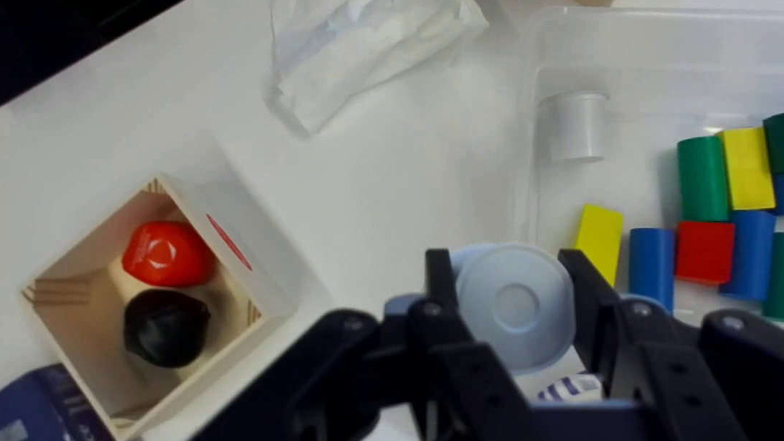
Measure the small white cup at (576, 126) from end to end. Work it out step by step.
Actual span: about 5.6 cm
Endpoints: (537, 126), (608, 126)
Span in the image = 608 - 537 = 71 px
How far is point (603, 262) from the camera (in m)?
0.38
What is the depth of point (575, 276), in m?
0.15
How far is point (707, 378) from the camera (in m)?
0.09
